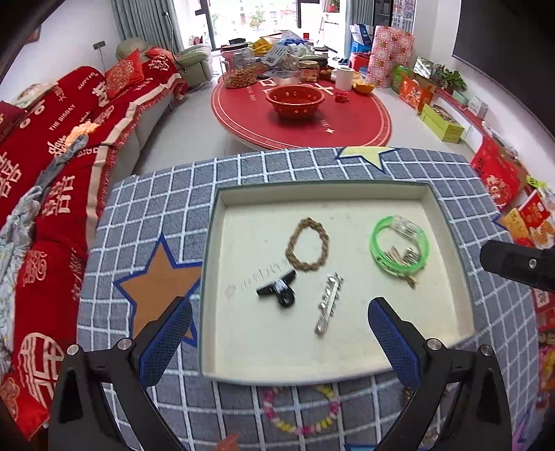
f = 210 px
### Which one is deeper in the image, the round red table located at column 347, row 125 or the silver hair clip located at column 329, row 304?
the round red table

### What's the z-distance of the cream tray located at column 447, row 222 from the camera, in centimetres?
21.2 centimetres

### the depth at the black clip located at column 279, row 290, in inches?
7.8 inches

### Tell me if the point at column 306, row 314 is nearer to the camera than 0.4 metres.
yes

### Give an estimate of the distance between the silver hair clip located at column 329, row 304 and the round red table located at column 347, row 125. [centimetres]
56.6 centimetres

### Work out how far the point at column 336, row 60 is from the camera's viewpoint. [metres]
2.256 metres

